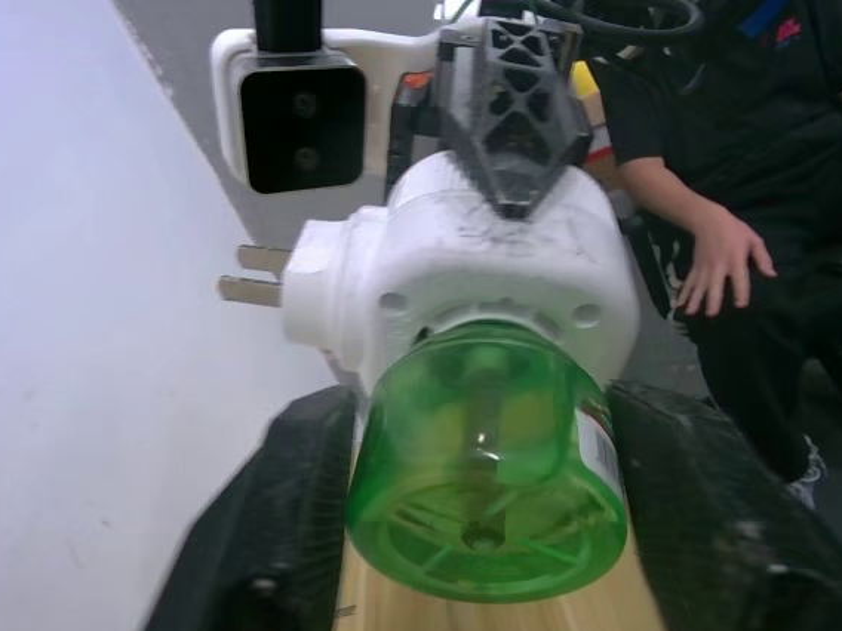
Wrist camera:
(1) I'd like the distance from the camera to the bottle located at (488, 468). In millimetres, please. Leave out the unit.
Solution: 74
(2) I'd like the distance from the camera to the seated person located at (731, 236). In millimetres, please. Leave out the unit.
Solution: 854
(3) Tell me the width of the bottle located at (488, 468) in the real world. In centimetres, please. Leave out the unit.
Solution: 3.6
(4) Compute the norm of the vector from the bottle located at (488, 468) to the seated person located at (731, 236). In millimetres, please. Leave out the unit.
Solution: 915
